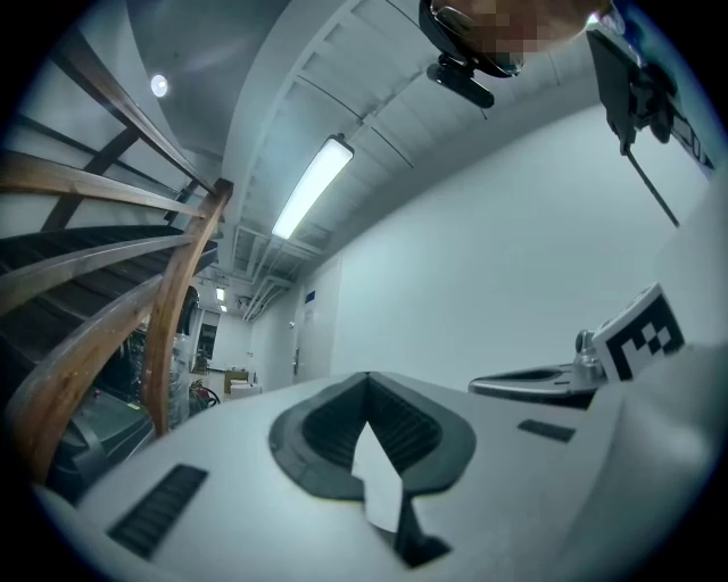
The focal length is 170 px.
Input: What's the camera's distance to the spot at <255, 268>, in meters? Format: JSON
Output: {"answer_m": 2.08}
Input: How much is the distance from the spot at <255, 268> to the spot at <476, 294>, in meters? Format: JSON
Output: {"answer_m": 2.45}
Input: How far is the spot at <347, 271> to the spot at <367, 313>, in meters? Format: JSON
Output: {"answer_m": 0.46}
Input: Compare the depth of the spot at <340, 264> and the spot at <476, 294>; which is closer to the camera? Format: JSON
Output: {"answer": "spot at <476, 294>"}
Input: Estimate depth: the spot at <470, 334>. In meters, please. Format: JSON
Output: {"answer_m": 0.63}
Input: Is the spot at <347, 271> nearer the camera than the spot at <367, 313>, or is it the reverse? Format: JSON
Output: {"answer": "spot at <367, 313>"}
